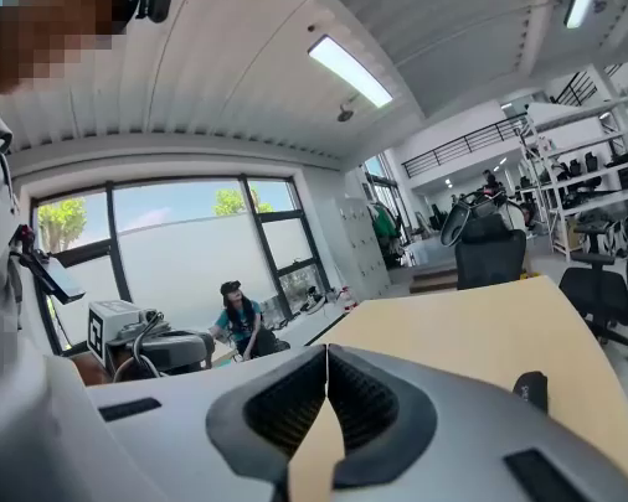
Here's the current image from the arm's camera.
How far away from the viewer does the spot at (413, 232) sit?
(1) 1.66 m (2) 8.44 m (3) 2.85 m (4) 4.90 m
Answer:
4
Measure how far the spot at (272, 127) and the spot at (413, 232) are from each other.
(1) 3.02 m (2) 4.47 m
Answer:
2
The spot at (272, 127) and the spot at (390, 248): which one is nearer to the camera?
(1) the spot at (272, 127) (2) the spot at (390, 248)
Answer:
1
